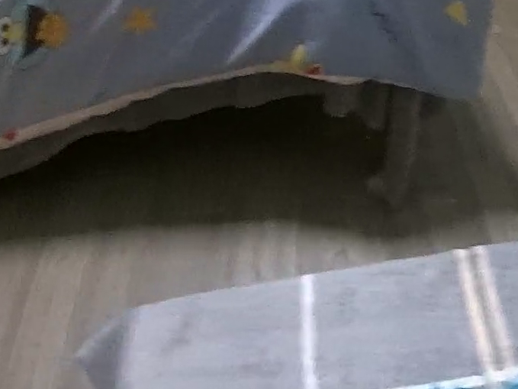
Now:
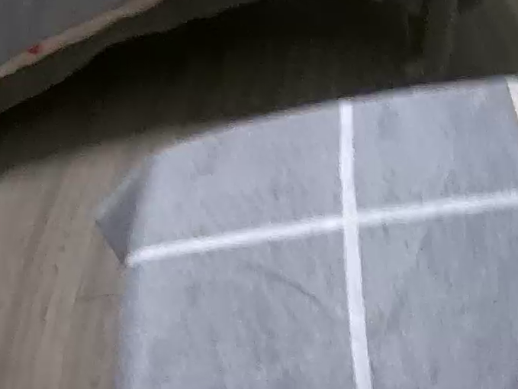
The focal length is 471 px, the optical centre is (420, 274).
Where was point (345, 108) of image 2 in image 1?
[306, 281]
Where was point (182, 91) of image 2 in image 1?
[151, 188]
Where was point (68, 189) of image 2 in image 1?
[41, 280]
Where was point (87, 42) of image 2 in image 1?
[60, 133]
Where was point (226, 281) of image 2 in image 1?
out of view
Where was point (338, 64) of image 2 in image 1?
[302, 172]
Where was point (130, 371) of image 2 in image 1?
out of view
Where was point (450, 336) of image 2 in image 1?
out of view
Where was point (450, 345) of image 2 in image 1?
out of view
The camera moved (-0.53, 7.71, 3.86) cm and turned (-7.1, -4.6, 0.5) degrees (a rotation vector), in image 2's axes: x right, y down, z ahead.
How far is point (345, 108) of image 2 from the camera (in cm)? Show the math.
In image 1: (306, 281)
Lens distortion: too large to triangulate
Depth by eye ~ 30.2 cm
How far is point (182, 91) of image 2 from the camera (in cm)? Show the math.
In image 1: (151, 188)
Lens distortion: too large to triangulate
Depth by eye ~ 68.1 cm
